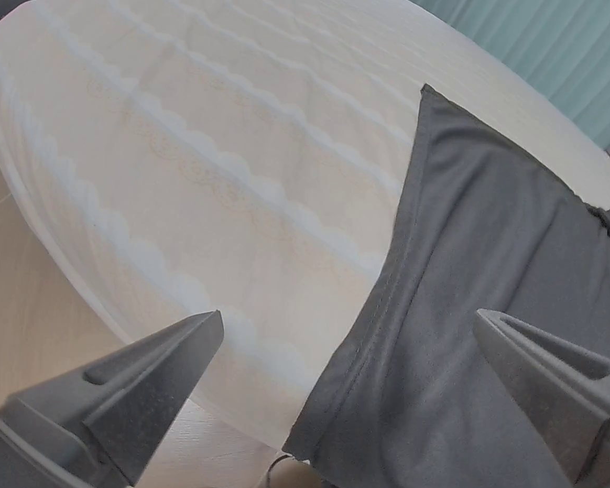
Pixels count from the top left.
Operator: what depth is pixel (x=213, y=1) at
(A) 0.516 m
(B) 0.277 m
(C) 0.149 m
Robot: (B) 0.277 m
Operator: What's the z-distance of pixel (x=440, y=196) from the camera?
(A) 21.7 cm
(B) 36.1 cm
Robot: (A) 21.7 cm
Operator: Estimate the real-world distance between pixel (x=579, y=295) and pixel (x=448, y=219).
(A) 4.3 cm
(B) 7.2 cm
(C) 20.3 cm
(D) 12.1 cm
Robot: (C) 20.3 cm
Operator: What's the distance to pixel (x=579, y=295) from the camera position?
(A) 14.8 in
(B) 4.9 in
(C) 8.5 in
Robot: (C) 8.5 in
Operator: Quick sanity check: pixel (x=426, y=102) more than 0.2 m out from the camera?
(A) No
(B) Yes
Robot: (B) Yes
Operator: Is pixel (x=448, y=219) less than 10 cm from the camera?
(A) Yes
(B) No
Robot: (B) No
